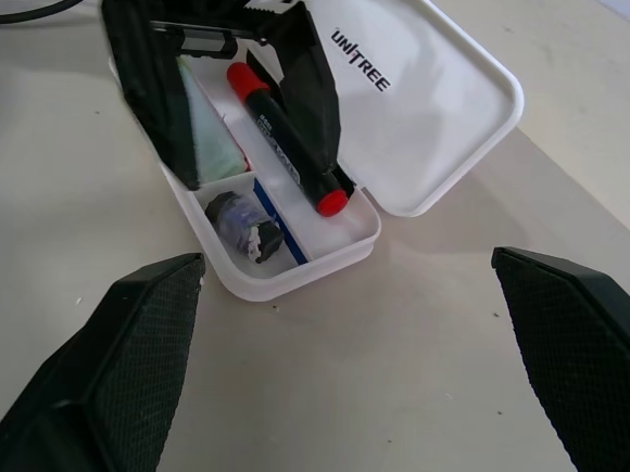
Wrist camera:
[request] So how far is the red marker at [288, 155] from the point at [146, 293]?
[reply] 16.7 centimeters.
[request] How much distance separates the camera from the point at [228, 220]?
[reply] 20.0 centimeters.
[request] Which is closer to the camera if you compare the point at [622, 456] and the red marker at [288, 155]?
[reply] The point at [622, 456].
[request] distance from camera to the point at [336, 229]?
[reply] 22.4 centimeters.
[request] How far away from the viewer does the point at [179, 341] sit?
[reply] 8.6 centimeters.
[request] In this picture, how far from the camera is the point at [429, 409]?
[reply] 17.9 centimeters.
